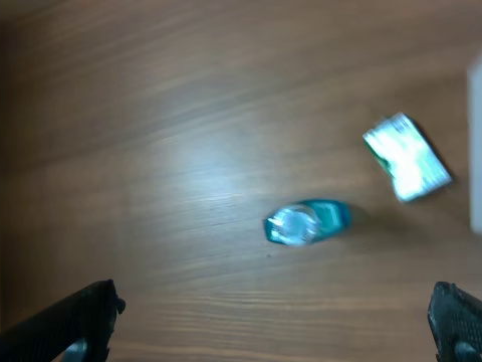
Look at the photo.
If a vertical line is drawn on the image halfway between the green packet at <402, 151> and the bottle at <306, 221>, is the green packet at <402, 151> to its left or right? right
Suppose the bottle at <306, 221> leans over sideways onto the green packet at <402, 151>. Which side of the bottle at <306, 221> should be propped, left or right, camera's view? right
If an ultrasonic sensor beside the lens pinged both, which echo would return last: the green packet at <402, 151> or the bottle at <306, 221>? the green packet
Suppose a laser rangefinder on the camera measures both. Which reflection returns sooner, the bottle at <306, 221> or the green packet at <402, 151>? the bottle
